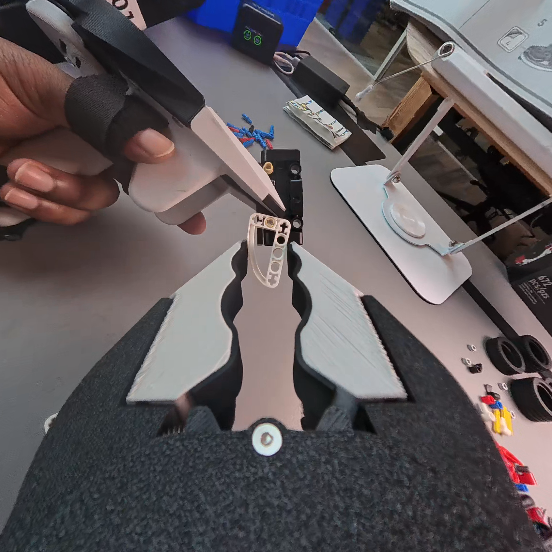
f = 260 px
[request] I want to know how far the surface at 118,173 is from the camera.
[reply] The surface at 118,173 lies at roughly 5.9 in from the camera.
[request] I want to know how far the surface at 21,429 is from the camera.
[reply] The surface at 21,429 lies at roughly 5.0 in from the camera.
[request] I want to know how far the surface at 276,199 is from the camera.
[reply] The surface at 276,199 lies at roughly 5.7 in from the camera.
[request] I want to know how far the surface at 317,419 is from the camera.
[reply] The surface at 317,419 lies at roughly 7.5 in from the camera.
[request] I want to know how far the surface at 202,157 is from the camera.
[reply] The surface at 202,157 lies at roughly 5.2 in from the camera.
